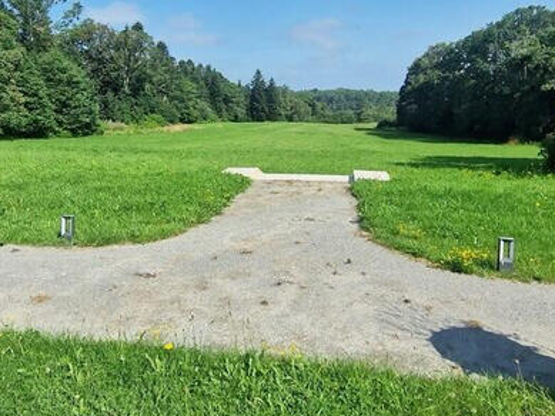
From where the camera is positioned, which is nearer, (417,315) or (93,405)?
(93,405)

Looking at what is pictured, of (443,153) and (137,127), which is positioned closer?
(443,153)

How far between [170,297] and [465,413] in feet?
9.39

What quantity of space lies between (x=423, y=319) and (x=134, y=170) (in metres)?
10.3

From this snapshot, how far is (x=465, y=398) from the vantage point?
3.04 metres

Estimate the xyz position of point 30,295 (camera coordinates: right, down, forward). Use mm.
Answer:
(-2521, 847, 4743)

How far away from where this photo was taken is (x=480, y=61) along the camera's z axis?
4832 centimetres

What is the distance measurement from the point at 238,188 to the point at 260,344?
7.44 metres

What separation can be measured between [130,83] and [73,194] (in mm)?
54211

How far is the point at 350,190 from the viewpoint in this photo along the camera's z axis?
11083mm

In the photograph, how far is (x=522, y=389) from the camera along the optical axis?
3.18 m

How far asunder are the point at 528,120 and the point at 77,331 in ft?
146

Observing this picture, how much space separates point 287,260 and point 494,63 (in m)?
49.4

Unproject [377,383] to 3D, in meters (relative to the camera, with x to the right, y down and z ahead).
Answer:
(0.63, 1.08, 3.15)

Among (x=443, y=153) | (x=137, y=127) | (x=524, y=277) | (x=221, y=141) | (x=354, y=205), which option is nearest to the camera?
(x=524, y=277)

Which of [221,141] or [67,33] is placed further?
[67,33]

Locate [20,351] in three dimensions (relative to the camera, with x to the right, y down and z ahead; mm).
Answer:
(-1879, 1007, 3460)

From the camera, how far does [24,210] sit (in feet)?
26.4

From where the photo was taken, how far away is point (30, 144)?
87.5 feet

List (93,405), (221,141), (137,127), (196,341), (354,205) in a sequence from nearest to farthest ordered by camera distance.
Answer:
(93,405), (196,341), (354,205), (221,141), (137,127)

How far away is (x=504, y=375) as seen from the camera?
3.45 m

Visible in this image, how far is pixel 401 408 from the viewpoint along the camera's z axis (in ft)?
9.55

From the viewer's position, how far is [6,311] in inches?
173
